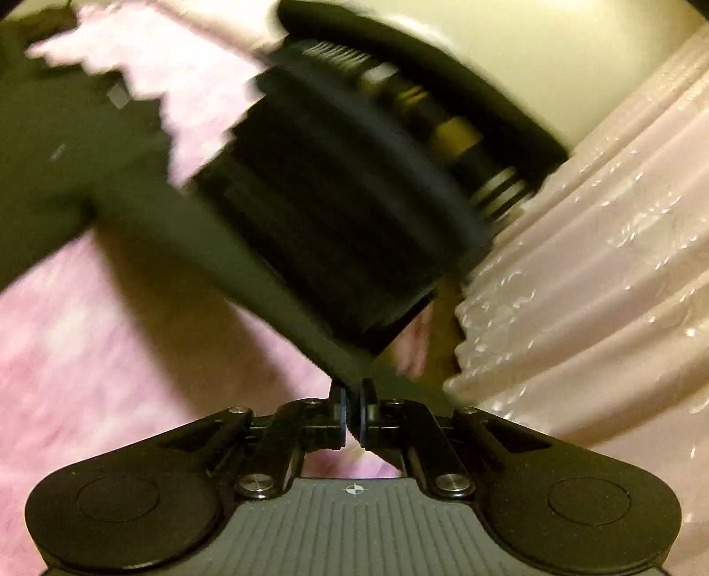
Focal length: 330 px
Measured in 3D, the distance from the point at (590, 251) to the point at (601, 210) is 20.4 centimeters.
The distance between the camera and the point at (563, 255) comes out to 108.3 centimeters.
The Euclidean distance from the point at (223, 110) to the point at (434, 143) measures 48.0 centimeters.
